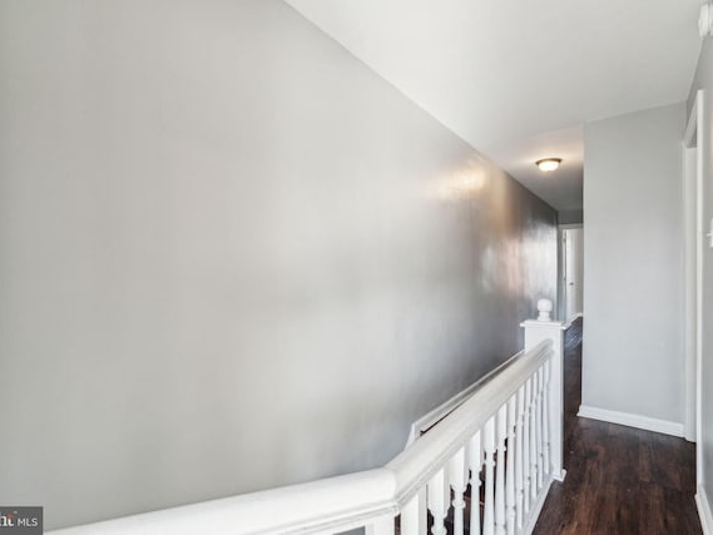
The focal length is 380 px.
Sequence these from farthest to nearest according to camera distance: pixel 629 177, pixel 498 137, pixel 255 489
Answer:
pixel 498 137
pixel 629 177
pixel 255 489

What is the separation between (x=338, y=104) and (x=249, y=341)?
4.14 feet

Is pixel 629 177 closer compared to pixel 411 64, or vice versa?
pixel 411 64

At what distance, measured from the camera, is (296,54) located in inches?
67.5

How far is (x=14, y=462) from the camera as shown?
91cm

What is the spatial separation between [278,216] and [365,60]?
113 centimetres

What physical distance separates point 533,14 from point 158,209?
182cm

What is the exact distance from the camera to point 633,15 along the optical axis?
1.77 meters

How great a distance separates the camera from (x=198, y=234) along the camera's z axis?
1.31 metres

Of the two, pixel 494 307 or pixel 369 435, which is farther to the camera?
pixel 494 307

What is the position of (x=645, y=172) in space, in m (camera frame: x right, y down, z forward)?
(2.13, -0.70, 2.81)

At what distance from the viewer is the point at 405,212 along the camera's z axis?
2531 mm

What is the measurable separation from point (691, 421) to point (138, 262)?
11.1 feet

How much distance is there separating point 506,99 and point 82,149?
8.37 feet

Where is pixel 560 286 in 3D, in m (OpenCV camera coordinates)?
(4.14, 0.38, 7.77)

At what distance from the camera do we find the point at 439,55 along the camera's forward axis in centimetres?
209

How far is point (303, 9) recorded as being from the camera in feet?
5.64

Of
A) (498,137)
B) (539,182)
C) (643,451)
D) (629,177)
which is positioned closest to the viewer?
(643,451)

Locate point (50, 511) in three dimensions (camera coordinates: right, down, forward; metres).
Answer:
(-0.78, 0.62, 0.98)

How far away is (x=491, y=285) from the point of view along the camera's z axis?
4.13 m

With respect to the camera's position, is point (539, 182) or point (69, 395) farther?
point (539, 182)

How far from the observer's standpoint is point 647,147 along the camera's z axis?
9.20 feet

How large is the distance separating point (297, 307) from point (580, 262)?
9.43 meters
